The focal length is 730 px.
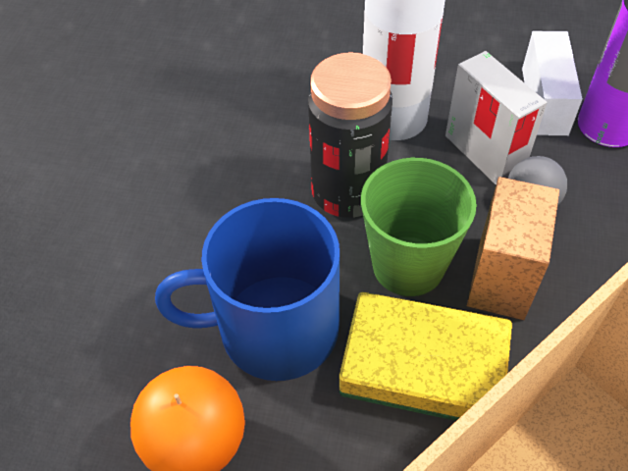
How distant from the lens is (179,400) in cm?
42.5

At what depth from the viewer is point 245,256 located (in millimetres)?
516

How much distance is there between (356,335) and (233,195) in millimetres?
177

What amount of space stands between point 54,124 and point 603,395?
507 mm

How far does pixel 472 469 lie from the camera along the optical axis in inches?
18.28

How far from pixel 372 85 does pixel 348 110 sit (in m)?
0.025

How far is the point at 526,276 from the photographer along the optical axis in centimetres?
48.5

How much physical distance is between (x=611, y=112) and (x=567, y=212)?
0.090 metres

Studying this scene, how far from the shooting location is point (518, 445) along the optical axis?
0.473m

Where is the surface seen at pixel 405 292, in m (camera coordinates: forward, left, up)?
(0.538, -0.068, -0.043)

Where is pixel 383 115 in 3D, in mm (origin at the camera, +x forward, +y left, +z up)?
(504, -48, 83)

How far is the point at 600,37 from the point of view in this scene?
2.322ft

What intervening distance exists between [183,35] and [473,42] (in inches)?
11.29

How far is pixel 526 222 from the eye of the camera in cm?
48.7

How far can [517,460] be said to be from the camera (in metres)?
0.467

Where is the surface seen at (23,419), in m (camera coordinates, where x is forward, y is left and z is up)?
(0.494, 0.198, -0.125)

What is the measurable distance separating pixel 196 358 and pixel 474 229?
0.239 m

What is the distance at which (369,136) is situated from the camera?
0.508 m
